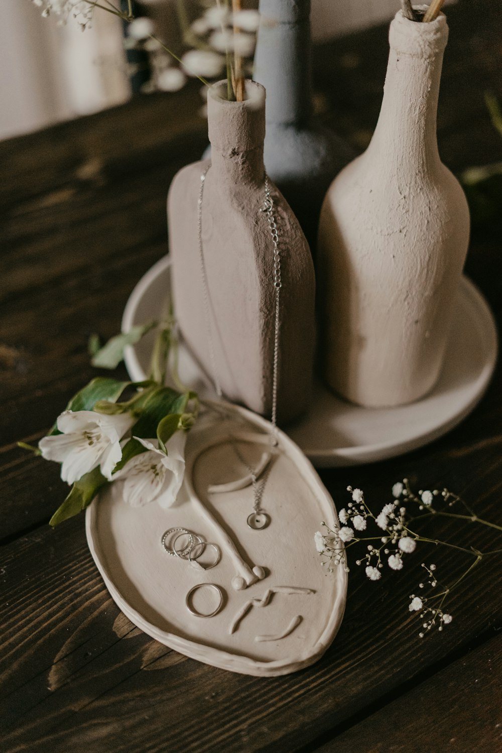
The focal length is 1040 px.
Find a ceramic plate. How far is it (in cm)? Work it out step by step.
Location: (221, 520)
Endpoints: (187, 436), (295, 669)
Apparent size = √((295 − 187)² + (669 − 436)²) = 257 px
Physical size ≈ 13.1 cm
Distance = focal length × physical size / apparent size = 1040 × 13.1 / 257 = 53.0 cm
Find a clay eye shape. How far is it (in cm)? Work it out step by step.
Location: (243, 480)
Endpoints: (209, 493), (271, 457)
Apparent size = √((271 − 209)² + (493 − 457)²) = 72 px
Physical size ≈ 3.8 cm
Distance = focal length × physical size / apparent size = 1040 × 3.8 / 72 = 54.9 cm
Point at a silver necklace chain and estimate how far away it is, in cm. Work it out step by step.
Location: (275, 357)
Endpoints: (209, 164), (260, 525)
Apparent size = √((260 − 209)² + (525 − 164)²) = 365 px
Physical size ≈ 18.3 cm
Distance = focal length × physical size / apparent size = 1040 × 18.3 / 365 = 52.1 cm
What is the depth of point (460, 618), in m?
0.525
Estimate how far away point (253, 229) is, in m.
0.519
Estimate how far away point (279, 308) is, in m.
0.536
